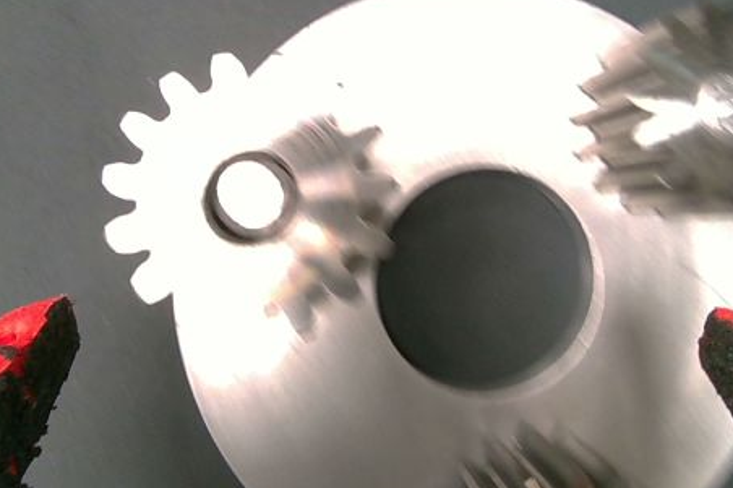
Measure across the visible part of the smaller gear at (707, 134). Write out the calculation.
True size ≈ 4.1 cm
Opposite edges: (707, 4), (707, 211)
Apparent size = 211 - 4 = 207 px
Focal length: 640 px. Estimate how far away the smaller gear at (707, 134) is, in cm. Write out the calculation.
Distance from the camera = focal length × true size / apparent size = 640 × 4.1 / 207 = 12.7 cm
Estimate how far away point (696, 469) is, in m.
0.146
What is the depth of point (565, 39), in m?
0.151
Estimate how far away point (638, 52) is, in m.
0.135
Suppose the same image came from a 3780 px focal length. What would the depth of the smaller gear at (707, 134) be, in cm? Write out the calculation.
Distance from the camera = focal length × true size / apparent size = 3780 × 4.1 / 207 = 74.9 cm
